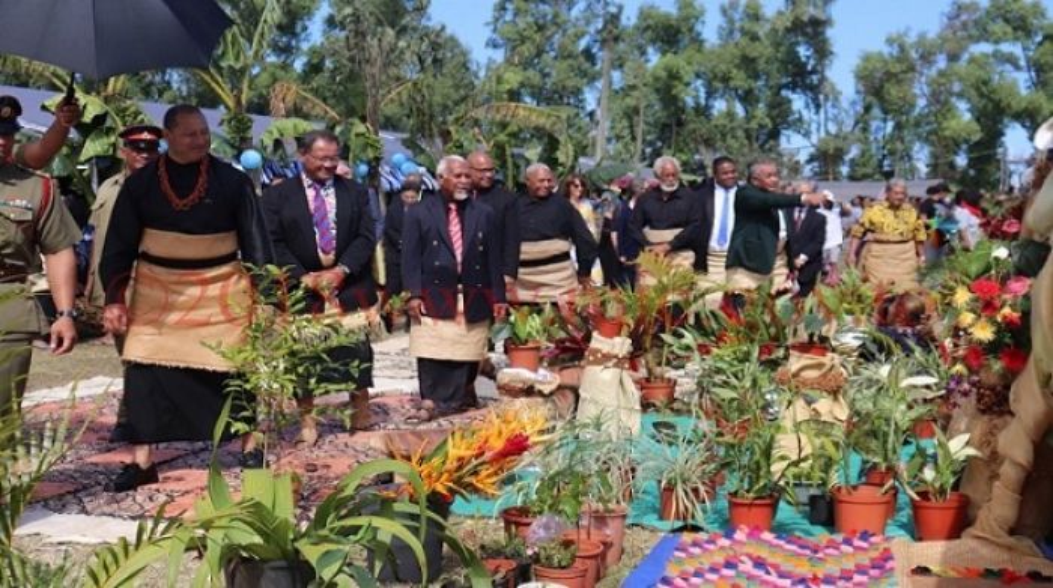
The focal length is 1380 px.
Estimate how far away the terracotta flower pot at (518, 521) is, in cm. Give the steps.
Edge pixels: (500, 517), (534, 517)
True size ~ 13.0 cm
Size in pixels = 534 - 500 = 34 px
Depth = focal length * true size / size in pixels = 1380 * 13.0 / 34 = 527.6 cm
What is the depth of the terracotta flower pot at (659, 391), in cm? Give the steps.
Edge pixels: (639, 389), (675, 389)
True size ~ 22.7 cm
Size in pixels = 675 - 639 = 36 px
Depth = focal length * true size / size in pixels = 1380 * 22.7 / 36 = 870.2 cm
